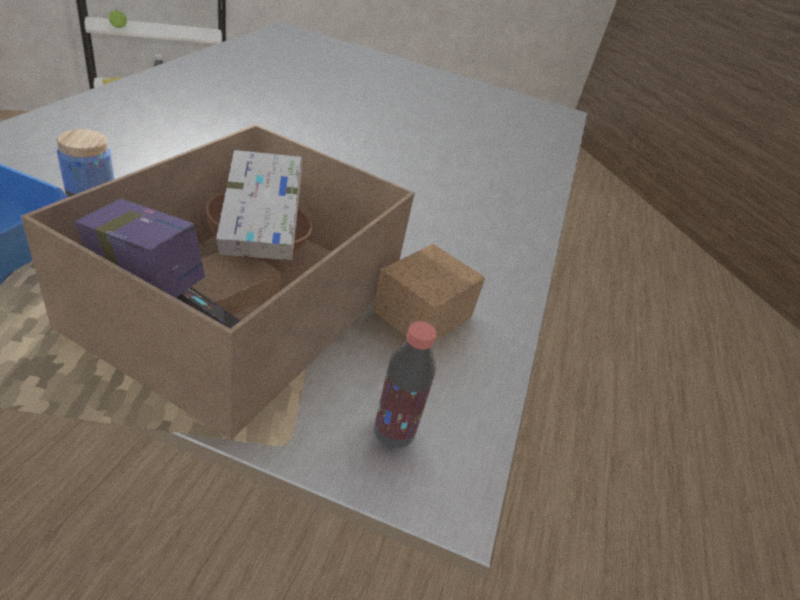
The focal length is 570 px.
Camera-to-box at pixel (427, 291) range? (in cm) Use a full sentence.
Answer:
From the viewpoint of this photo, the box at pixel (427, 291) is 81.6 cm away.
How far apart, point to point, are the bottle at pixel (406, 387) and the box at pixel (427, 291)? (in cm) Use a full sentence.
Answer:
The real-world distance between the bottle at pixel (406, 387) and the box at pixel (427, 291) is approximately 21.8 cm.
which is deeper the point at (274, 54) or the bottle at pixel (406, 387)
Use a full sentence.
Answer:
When the point at (274, 54) and the bottle at pixel (406, 387) are compared by camera distance, the farther is the point at (274, 54).
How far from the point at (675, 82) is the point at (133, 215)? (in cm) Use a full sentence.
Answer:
In the real scene, the point at (133, 215) and the point at (675, 82) are separated by 307.1 cm, point to point.
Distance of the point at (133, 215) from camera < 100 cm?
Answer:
yes
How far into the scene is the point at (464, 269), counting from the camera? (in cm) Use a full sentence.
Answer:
In camera coordinates, the point at (464, 269) has a depth of 87.7 cm.
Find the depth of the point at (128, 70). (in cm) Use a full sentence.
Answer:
From the viewpoint of this photo, the point at (128, 70) is 273.4 cm away.
